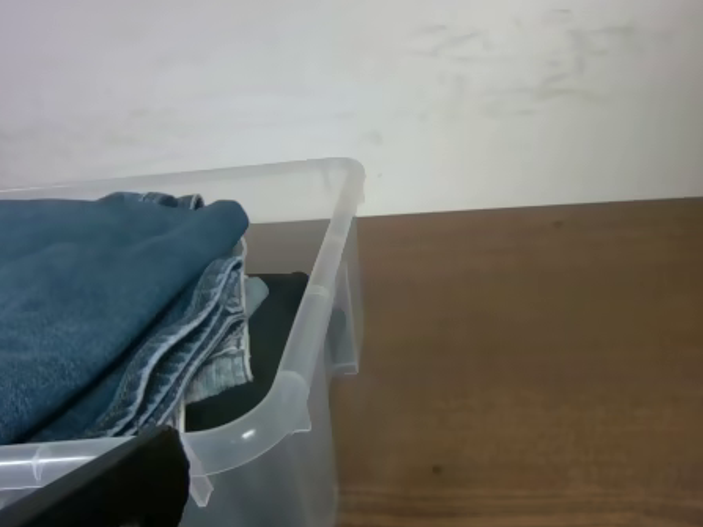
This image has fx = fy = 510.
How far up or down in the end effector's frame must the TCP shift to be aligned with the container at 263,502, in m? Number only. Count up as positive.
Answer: -0.101
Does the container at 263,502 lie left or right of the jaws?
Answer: left
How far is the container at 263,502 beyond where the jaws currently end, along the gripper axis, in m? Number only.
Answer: 0.074
